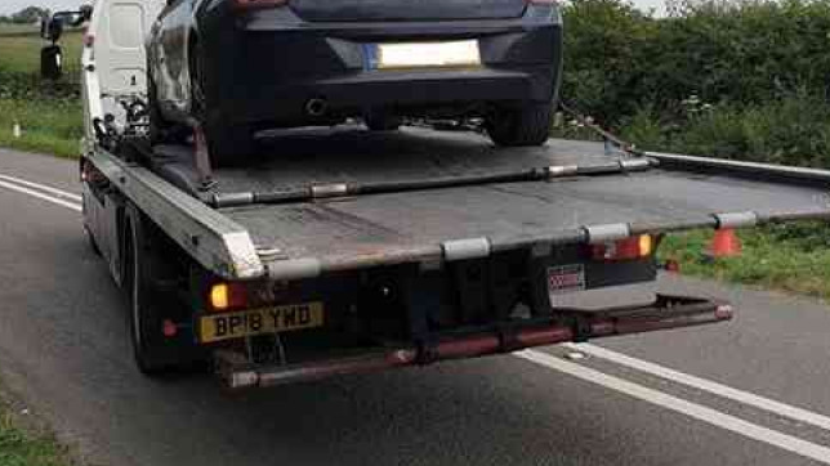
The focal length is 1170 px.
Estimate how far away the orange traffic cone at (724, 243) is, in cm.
946.9
